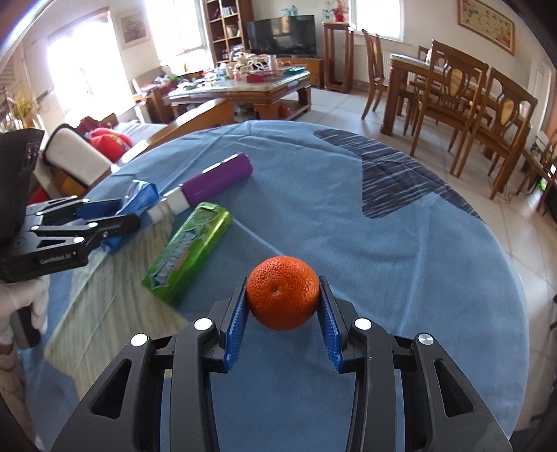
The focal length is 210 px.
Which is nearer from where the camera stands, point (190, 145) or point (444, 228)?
point (444, 228)

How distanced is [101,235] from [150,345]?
131 mm

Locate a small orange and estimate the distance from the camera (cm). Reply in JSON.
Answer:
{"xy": [283, 297], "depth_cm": 9.3}

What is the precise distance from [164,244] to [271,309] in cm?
11.5

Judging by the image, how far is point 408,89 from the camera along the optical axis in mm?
1345

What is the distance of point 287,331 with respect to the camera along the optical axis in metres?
0.11

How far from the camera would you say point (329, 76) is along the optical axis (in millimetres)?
2417

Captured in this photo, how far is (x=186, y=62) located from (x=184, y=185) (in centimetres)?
417.9

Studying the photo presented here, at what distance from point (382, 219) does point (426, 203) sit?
0.159ft

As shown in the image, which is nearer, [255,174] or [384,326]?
[384,326]

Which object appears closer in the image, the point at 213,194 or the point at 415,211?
the point at 415,211

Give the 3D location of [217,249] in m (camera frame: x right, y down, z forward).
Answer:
(-0.043, 0.013, 0.145)

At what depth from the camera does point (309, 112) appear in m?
1.99

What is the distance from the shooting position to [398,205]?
150 millimetres

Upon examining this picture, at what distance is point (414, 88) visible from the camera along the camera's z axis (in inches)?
51.47

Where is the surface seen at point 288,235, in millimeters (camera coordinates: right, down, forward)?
(6, 2, 148)

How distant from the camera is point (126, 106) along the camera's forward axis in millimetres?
2252

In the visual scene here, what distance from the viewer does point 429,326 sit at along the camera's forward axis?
9.4 cm
